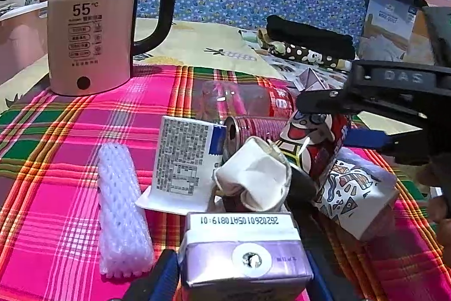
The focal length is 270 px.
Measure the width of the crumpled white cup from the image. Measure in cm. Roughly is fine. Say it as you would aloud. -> Four centimetres.
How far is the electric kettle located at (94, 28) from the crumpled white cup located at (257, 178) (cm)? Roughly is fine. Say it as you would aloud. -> Thirty centimetres.
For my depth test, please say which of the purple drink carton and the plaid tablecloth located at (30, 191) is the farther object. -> The plaid tablecloth.
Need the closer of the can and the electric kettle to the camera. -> The can.
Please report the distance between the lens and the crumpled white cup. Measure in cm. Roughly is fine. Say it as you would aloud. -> Fourteen centimetres.
